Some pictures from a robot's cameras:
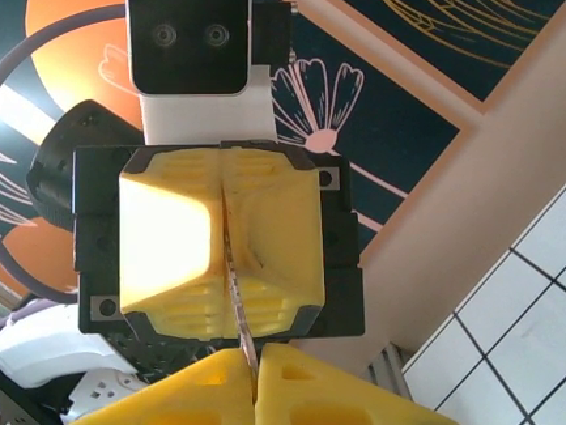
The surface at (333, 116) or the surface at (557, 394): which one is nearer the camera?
The surface at (557, 394)
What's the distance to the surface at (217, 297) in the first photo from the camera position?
4.5 inches
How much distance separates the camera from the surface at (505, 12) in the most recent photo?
25.2 inches
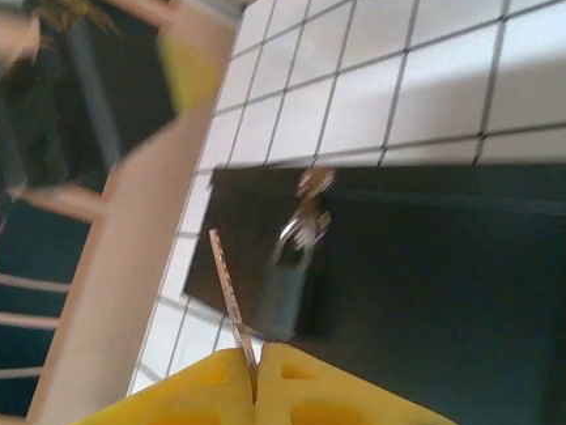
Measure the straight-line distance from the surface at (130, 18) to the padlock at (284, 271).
29.0 inches
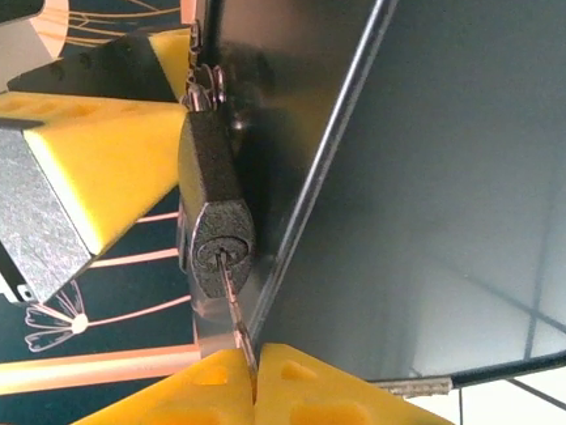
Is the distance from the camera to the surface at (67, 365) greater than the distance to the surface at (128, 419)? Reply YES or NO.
YES
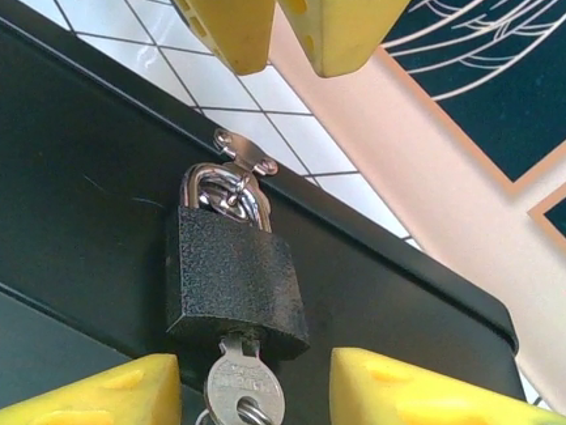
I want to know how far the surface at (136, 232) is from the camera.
4.7 inches
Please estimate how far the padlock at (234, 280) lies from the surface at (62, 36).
3.6 inches
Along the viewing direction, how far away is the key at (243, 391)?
3.9 inches
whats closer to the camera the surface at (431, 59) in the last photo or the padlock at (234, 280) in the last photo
The padlock at (234, 280) in the last photo
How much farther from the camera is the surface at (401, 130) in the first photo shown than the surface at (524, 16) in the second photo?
10.9 inches
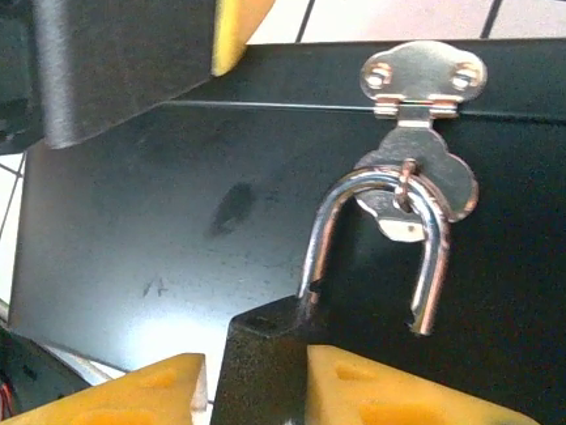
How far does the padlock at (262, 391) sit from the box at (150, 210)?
2.6 inches
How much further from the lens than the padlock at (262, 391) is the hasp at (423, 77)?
0.8 inches
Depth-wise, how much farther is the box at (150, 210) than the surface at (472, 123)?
1.2 inches
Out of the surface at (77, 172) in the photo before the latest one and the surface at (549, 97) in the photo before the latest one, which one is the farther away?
The surface at (549, 97) in the photo before the latest one
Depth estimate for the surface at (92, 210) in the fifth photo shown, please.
5.5 inches
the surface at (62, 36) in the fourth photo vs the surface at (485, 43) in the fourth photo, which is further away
The surface at (485, 43) in the fourth photo
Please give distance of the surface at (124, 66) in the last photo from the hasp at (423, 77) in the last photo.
2.3 inches
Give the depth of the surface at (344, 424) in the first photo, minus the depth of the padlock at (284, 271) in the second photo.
-6.2 inches
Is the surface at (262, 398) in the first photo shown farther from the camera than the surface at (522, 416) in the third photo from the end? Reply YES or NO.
NO
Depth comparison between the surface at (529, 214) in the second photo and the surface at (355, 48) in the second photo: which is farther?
The surface at (355, 48) in the second photo
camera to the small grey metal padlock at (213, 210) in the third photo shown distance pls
3.7 inches
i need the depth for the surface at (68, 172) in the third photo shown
4.6 inches
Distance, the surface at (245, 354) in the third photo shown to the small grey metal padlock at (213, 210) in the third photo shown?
1.0 inches
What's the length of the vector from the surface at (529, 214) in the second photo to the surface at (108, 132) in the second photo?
6.0 inches
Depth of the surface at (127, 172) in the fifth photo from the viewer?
5.3 inches
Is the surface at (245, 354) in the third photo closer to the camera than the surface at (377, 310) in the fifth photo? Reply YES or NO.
YES
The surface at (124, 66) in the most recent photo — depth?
3.7 inches
